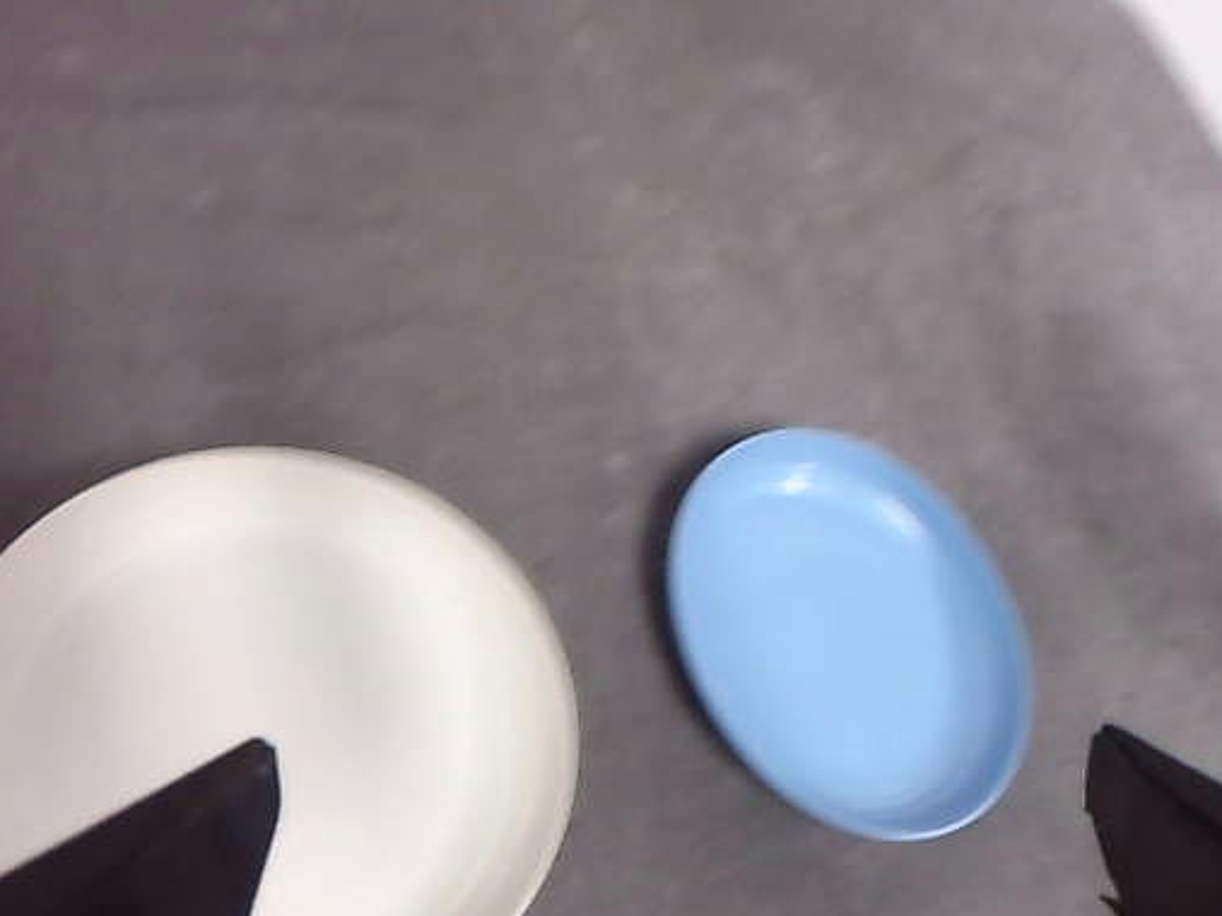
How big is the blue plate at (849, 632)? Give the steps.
True size ≈ 19.8 cm
Opposite edges: (752, 439), (947, 829)
Size in pixels = sqrt((947 - 752)^2 + (829 - 439)^2) = 436 px
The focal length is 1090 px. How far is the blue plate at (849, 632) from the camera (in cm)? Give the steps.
Depth = focal length * true size / size in pixels = 1090 * 19.8 / 436 = 49.5 cm
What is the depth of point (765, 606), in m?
0.507
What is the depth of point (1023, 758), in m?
0.561
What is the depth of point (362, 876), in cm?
37.6
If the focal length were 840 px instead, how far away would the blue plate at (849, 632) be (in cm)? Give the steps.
Depth = focal length * true size / size in pixels = 840 * 19.8 / 436 = 38.1 cm
